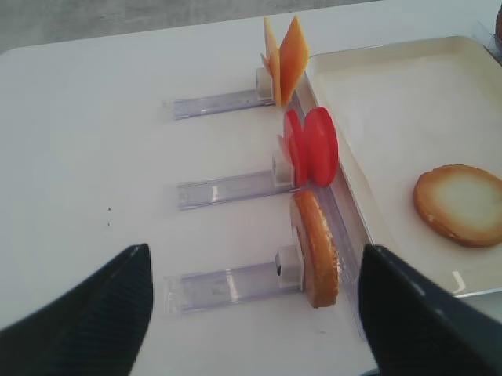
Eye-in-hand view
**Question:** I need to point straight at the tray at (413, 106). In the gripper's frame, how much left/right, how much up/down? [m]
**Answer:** right 0.214 m / down 0.035 m

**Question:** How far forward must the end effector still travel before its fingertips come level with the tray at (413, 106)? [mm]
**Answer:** approx. 394 mm

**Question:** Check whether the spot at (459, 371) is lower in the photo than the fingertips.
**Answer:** yes

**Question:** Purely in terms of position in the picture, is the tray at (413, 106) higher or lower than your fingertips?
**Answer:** higher

